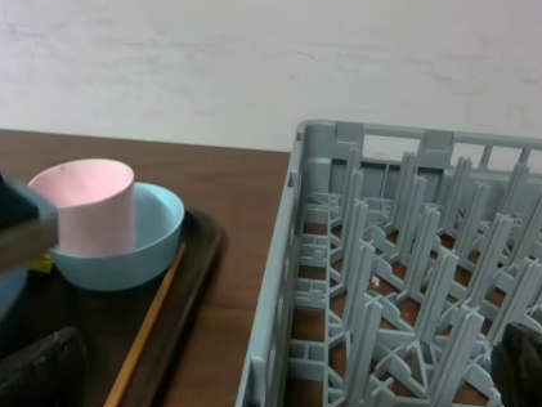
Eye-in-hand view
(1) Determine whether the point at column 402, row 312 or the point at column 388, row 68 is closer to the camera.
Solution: the point at column 402, row 312
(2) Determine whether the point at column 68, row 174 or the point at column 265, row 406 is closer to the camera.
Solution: the point at column 265, row 406
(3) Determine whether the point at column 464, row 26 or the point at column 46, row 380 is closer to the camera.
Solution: the point at column 46, row 380
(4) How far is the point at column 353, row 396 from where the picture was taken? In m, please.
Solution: 0.249 meters
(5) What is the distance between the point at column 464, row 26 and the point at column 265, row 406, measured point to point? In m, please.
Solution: 0.513 meters
